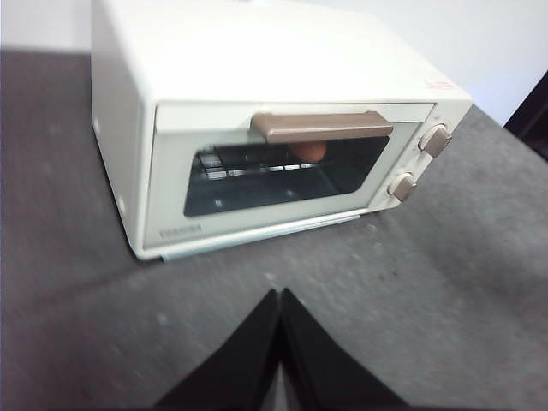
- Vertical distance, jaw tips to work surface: 25 centimeters.
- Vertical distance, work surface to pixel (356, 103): 20 centimeters.
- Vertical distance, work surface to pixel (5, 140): 0 centimeters.
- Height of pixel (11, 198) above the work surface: 0 centimeters.
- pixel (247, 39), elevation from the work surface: 21 centimeters.
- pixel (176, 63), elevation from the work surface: 21 centimeters.
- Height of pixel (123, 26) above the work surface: 21 centimeters.
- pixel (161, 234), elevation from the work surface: 5 centimeters.
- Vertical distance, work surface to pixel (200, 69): 21 centimeters.
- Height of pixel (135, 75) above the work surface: 20 centimeters.
